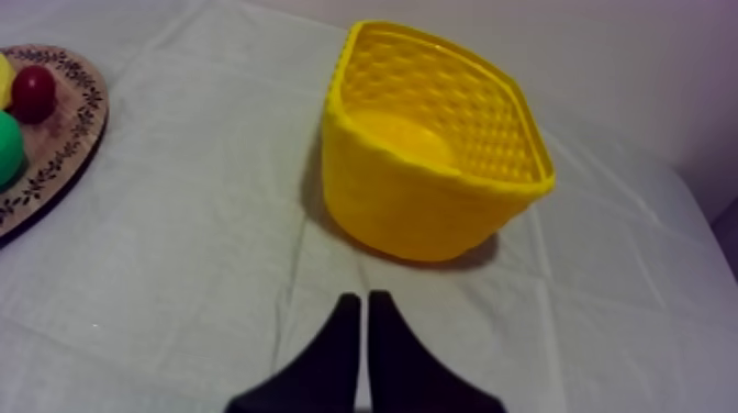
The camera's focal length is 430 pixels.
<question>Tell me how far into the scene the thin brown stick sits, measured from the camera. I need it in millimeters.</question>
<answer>Not in the image.</answer>
